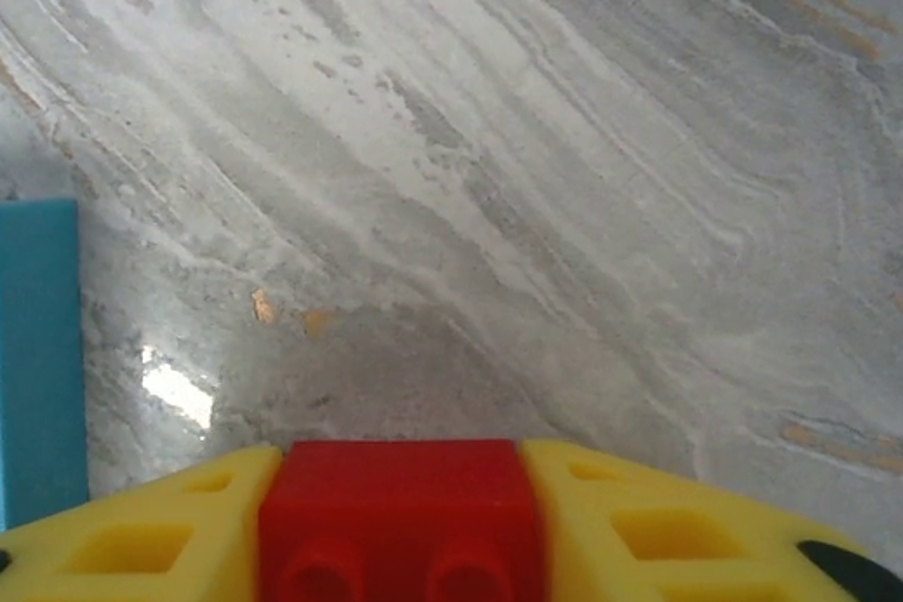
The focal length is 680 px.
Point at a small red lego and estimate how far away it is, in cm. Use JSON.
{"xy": [395, 540], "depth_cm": 7.5}
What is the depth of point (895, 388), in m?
0.090
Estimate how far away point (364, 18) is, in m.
0.093
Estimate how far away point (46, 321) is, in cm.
9.1
